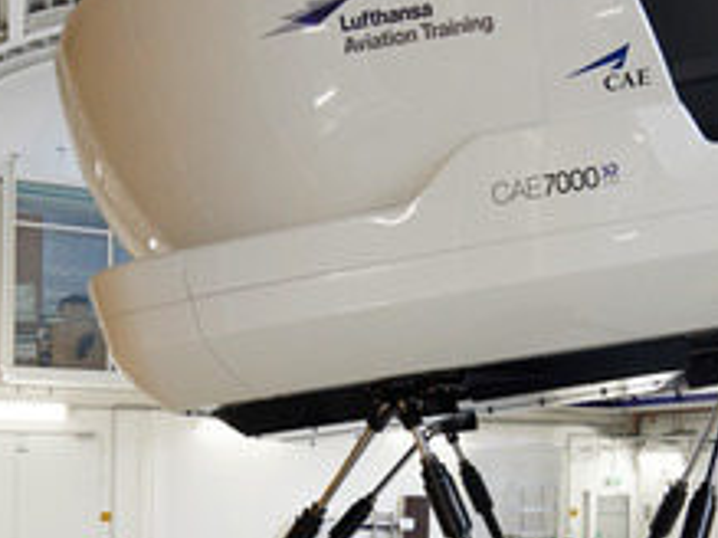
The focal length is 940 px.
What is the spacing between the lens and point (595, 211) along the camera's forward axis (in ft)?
10.9

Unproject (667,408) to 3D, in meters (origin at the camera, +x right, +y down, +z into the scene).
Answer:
(4.08, 1.84, 11.96)

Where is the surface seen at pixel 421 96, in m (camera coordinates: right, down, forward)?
(0.24, -0.61, 3.46)

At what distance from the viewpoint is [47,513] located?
1080cm

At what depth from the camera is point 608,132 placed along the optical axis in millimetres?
3372

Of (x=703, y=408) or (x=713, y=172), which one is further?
(x=703, y=408)

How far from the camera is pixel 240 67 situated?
11.5 feet

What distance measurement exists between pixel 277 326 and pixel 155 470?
27.1 feet

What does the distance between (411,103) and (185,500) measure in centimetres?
875

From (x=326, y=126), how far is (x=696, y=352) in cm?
207

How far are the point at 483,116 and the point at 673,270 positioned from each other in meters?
0.88

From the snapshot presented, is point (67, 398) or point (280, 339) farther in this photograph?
point (67, 398)

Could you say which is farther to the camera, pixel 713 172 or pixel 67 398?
pixel 67 398

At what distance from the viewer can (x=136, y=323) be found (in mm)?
3757

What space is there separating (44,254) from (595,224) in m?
9.19

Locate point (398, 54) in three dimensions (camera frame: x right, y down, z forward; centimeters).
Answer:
(16, -76, 347)

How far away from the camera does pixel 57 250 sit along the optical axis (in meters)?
11.5

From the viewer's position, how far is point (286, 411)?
16.0 ft

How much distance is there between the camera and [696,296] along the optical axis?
335cm

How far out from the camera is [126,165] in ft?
12.4

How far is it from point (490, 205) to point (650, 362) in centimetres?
140
